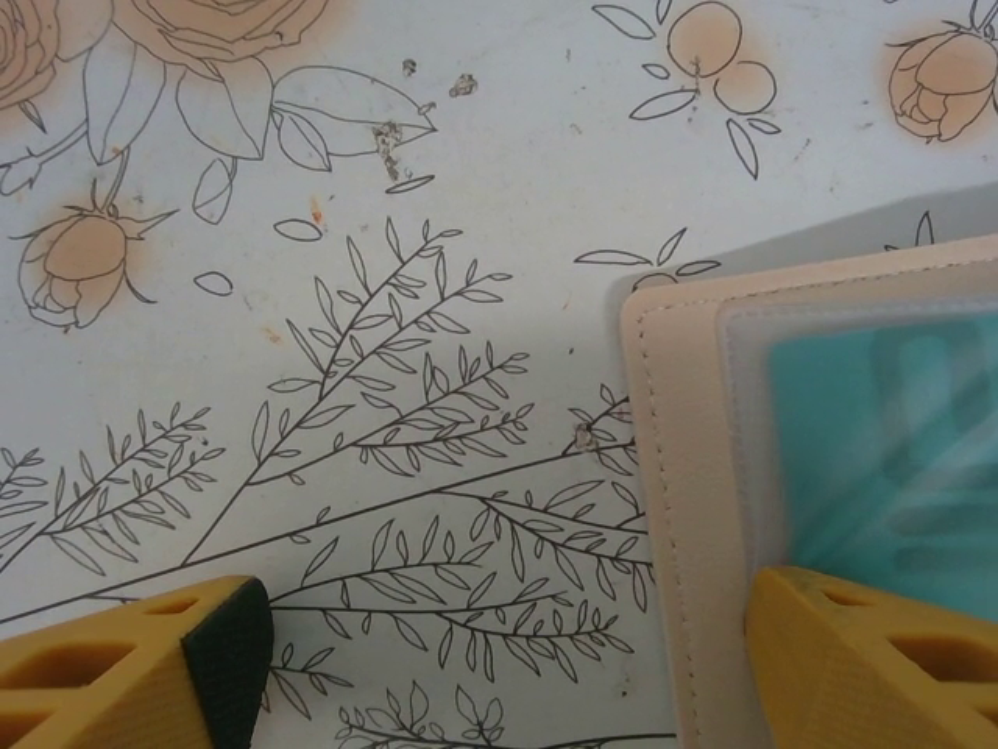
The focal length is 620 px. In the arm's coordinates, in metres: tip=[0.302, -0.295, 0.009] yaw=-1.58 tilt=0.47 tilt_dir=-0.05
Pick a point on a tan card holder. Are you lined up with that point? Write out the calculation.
Tan card holder: pixel (674, 347)
Going straight down, the gripper lands at: (504, 596)
Gap right in the picture: about 0.028 m
Gap up in the picture: about 0.038 m
Picture right, in the arm's axes = (cos(yaw), sin(yaw)) = (cos(-1.58), sin(-1.58)) = (-0.009, -1.000)
Picture up, in the arm's axes = (-sin(yaw), cos(yaw)) = (1.000, -0.009)
Move = gap right * picture right + gap up * picture up = 0.028 * (-0.009, -1.000) + 0.038 * (1.000, -0.009) = (0.038, -0.028) m
Goal = tip + move = (0.302, -0.295) + (0.038, -0.028) = (0.340, -0.323) m
Distance to move = sqrt(0.038^2 + (-0.028)^2) = 0.047 m
Lined up (within 0.02 m)? 0.047 >= 0.02, so no
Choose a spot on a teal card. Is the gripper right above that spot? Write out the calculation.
Teal card: pixel (884, 414)
Going straight down, the gripper lands at: (504, 596)
Gap right in the picture: about 0.057 m
Gap up in the picture: about 0.028 m
Picture right, in the arm's axes = (cos(yaw), sin(yaw)) = (cos(-1.58), sin(-1.58)) = (-0.009, -1.000)
Picture up, in the arm's axes = (-sin(yaw), cos(yaw)) = (1.000, -0.009)
Move = gap right * picture right + gap up * picture up = 0.057 * (-0.009, -1.000) + 0.028 * (1.000, -0.009) = (0.027, -0.057) m
Goal = tip + move = (0.302, -0.295) + (0.027, -0.057) = (0.329, -0.352) m
Distance to move = sqrt(0.027^2 + (-0.057)^2) = 0.063 m
Lined up (within 0.02 m)? 0.063 >= 0.02, so no
